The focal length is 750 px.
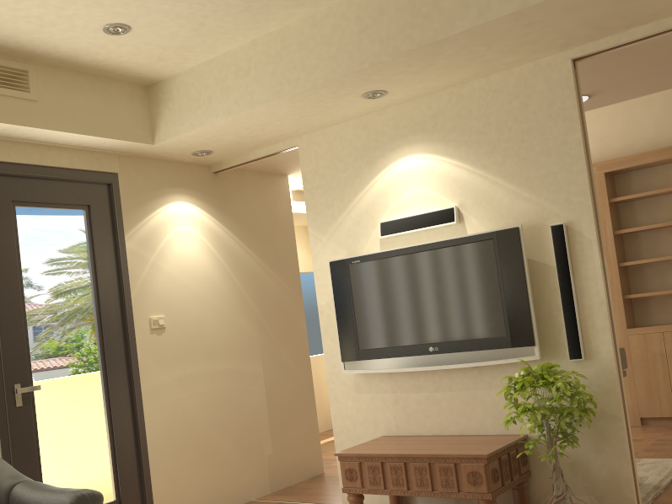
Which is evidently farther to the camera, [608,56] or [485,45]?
[608,56]

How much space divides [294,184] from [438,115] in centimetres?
261

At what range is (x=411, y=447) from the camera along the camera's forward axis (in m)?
4.31

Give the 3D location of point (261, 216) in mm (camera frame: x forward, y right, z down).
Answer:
(6247, -618, -297)

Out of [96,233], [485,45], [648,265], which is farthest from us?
[648,265]

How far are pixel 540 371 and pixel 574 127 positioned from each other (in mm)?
1349

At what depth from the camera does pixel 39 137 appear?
4555 mm

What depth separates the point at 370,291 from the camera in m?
4.80

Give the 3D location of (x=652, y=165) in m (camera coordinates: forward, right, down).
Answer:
(6.87, 2.90, -0.79)

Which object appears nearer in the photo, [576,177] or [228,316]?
[576,177]

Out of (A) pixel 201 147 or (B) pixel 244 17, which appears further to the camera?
(A) pixel 201 147

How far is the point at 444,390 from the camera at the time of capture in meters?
4.61

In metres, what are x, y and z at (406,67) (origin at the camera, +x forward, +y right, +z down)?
(4.11, 0.39, -1.00)

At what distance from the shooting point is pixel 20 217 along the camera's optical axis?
4.58 metres

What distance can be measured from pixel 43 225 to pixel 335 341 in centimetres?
203

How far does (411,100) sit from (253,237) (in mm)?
1973

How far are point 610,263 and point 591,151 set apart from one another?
116 cm

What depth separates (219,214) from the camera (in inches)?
231

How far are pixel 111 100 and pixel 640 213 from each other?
4863mm

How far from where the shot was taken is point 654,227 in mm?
6721

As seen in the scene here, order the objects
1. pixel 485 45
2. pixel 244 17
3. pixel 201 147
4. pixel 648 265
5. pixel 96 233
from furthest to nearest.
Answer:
1. pixel 648 265
2. pixel 201 147
3. pixel 96 233
4. pixel 244 17
5. pixel 485 45

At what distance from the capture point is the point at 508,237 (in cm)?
424

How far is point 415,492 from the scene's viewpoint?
13.5 feet
